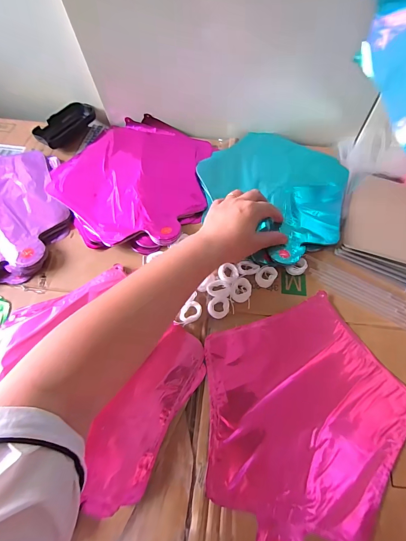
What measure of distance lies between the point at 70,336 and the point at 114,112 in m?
0.463

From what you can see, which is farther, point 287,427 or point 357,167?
point 357,167

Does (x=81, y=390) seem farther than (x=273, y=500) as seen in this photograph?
No

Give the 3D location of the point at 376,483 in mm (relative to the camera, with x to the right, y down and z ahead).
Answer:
(180, 220, 292)

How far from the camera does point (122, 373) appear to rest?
254 mm

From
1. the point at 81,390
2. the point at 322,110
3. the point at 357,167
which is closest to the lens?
the point at 81,390

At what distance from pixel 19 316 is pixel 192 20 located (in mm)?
627

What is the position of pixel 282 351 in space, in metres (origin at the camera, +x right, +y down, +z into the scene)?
(0.098, 0.097, 0.344)

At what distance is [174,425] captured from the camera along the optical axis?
0.327 m

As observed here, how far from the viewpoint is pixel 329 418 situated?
31.6 centimetres

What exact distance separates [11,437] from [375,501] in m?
0.335

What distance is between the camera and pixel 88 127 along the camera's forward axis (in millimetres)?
551

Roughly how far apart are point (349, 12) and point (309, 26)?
0.255 feet

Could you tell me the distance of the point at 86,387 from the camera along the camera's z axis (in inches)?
8.99

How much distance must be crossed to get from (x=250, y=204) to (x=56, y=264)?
283 mm

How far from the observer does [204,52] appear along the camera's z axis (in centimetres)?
60.0

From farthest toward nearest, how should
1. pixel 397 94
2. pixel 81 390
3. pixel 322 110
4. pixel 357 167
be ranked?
pixel 322 110 > pixel 357 167 > pixel 397 94 > pixel 81 390

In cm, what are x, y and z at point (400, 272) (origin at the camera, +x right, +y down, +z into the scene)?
(27.7, 0.3, 38.2)

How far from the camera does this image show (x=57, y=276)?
0.414m

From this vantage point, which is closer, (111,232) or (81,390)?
(81,390)

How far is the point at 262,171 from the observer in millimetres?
466

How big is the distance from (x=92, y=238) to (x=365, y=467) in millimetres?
435

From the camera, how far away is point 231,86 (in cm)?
63.3
